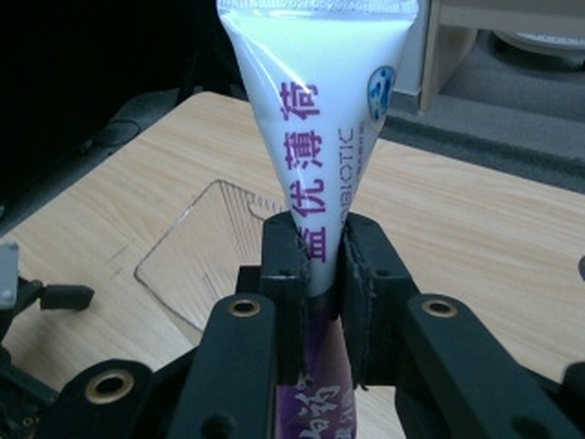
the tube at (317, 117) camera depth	7.4 centimeters
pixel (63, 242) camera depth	42.6 centimeters
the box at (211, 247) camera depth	30.2 centimeters
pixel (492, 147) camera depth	133.0 centimeters
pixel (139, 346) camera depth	33.7 centimeters
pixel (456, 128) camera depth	140.9 centimeters
